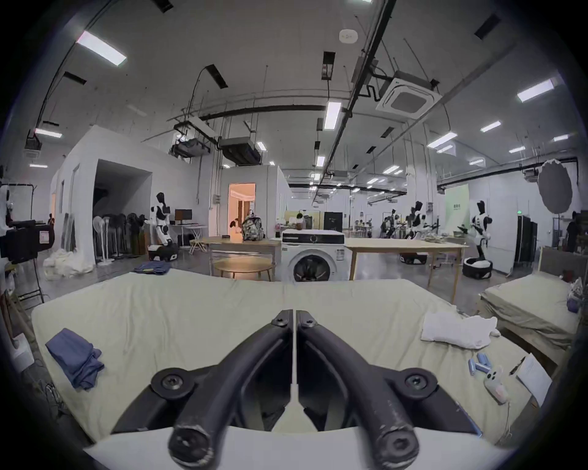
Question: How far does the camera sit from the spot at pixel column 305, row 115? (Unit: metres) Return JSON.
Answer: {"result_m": 5.98}

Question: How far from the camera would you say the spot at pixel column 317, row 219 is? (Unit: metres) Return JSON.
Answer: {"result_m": 8.06}

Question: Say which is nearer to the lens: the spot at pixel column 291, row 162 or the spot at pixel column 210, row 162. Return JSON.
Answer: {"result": "spot at pixel column 210, row 162"}

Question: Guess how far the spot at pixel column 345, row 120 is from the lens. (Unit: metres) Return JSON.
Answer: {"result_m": 3.77}

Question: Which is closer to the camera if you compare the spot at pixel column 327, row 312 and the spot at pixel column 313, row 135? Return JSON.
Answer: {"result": "spot at pixel column 327, row 312"}

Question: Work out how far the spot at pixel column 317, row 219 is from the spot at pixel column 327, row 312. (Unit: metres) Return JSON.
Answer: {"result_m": 7.50}

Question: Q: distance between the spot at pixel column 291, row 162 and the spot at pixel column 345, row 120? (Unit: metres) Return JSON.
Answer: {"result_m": 4.93}

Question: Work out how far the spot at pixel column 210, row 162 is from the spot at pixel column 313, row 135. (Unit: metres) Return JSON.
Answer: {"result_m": 5.03}

